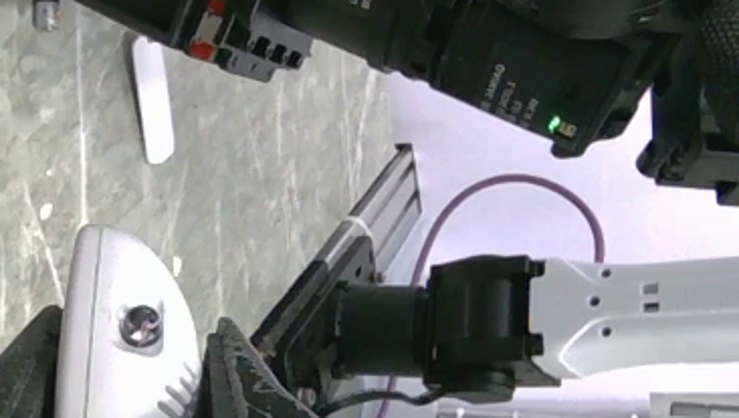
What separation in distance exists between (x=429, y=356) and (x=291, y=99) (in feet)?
0.621

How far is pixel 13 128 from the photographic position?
306mm

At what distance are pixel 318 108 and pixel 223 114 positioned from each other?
15.9cm

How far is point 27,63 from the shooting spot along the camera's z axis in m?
0.316

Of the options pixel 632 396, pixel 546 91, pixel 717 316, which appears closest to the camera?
pixel 546 91

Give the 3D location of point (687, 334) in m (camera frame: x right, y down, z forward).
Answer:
(0.165, 0.067, 0.506)

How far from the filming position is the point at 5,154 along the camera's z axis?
30.2 cm

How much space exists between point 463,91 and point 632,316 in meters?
0.284

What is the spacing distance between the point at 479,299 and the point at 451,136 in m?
0.322

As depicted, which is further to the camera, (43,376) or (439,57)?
(439,57)

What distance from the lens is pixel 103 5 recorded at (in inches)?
11.91

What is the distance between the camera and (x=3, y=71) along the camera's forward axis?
0.302m

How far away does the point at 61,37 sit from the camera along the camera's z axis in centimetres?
33.8

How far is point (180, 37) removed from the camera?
285 mm

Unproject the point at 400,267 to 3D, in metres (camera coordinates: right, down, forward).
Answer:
(0.025, 0.053, 0.814)

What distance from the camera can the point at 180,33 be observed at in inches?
11.21

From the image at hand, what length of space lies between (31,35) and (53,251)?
8.5cm

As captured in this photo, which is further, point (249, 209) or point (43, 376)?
point (249, 209)

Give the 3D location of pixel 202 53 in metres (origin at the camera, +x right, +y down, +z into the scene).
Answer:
(-0.055, -0.051, 0.284)

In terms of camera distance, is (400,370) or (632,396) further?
(632,396)

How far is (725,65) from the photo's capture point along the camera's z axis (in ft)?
0.828

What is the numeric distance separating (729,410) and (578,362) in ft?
1.336

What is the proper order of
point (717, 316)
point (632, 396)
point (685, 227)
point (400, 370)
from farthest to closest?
point (632, 396)
point (685, 227)
point (400, 370)
point (717, 316)
